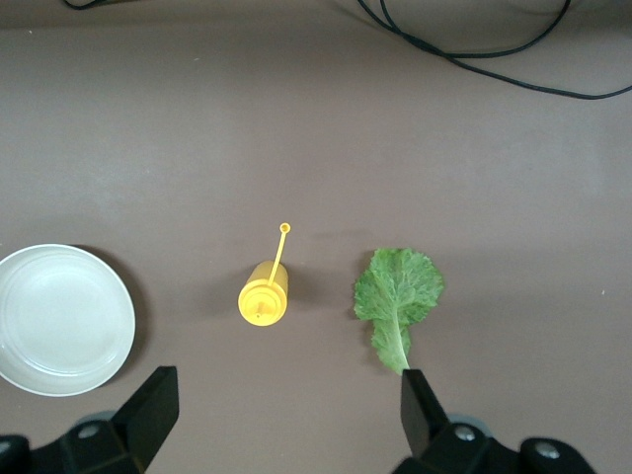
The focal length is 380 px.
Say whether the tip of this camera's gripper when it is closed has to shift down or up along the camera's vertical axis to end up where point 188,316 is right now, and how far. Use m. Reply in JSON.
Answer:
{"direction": "down", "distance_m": 0.045}

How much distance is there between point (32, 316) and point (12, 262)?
0.252ft

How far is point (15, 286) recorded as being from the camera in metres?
0.490

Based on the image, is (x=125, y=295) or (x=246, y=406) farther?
(x=246, y=406)

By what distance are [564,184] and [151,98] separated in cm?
56.6

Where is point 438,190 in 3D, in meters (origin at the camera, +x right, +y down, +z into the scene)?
(0.163, -0.066, 0.517)

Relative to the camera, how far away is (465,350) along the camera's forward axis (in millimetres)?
539

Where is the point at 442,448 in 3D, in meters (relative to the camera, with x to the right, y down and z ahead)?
(0.032, 0.055, 0.099)

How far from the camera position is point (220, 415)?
0.529 m

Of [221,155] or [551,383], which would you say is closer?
[221,155]

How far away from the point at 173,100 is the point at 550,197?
524 mm

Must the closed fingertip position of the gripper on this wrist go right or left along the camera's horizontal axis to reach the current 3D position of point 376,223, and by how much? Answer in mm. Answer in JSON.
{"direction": "right", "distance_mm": 89}

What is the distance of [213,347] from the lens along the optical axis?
0.520 metres

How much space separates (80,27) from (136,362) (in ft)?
1.444

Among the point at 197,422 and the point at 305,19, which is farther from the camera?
the point at 197,422

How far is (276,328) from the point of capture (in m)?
0.522

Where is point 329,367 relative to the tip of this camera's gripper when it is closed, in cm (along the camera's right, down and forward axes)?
(2.6, 12.0, 36.7)

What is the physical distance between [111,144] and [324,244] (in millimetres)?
306

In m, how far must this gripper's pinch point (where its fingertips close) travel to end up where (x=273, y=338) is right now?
0.371

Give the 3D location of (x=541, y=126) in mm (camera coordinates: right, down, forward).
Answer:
(304, -153, 517)

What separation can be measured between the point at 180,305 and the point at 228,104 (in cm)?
27.4

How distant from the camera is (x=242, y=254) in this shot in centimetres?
51.1

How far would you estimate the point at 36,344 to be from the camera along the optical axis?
1.645ft

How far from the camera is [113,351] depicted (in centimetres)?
50.4

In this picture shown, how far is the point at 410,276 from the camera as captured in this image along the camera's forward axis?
51.1cm
